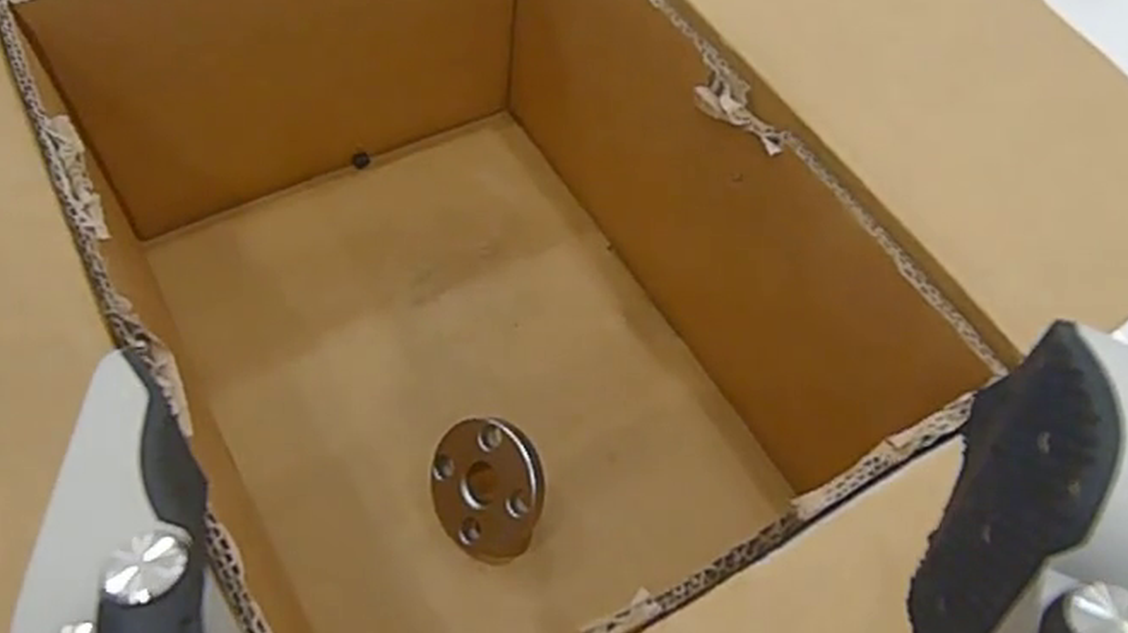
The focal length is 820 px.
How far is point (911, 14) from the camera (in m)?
0.315
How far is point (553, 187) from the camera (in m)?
0.465
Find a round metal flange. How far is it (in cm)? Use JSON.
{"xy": [486, 474], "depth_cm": 35.1}
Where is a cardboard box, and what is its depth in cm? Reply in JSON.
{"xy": [700, 197], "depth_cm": 35.9}
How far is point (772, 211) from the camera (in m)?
0.320
